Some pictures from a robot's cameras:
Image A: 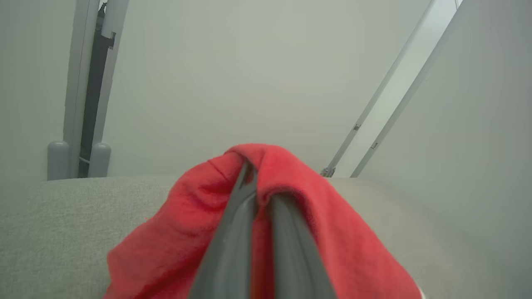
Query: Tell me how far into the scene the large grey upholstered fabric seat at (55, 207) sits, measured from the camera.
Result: approx. 8.3 inches
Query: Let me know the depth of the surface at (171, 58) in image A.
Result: approx. 18.5 inches
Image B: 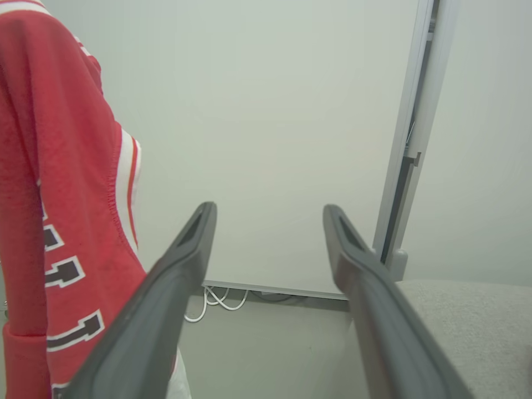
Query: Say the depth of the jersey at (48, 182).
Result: approx. 5.2 inches
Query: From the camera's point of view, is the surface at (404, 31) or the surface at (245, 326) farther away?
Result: the surface at (245, 326)
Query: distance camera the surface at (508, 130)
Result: approx. 22.6 inches
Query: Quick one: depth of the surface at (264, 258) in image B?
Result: approx. 30.5 inches
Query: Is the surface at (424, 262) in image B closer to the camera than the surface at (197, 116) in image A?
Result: no
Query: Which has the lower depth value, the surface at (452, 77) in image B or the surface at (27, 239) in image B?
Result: the surface at (27, 239) in image B
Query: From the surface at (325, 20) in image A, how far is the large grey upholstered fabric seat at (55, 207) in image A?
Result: approx. 30.4 inches
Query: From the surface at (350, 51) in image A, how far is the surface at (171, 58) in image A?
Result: approx. 25.6 inches
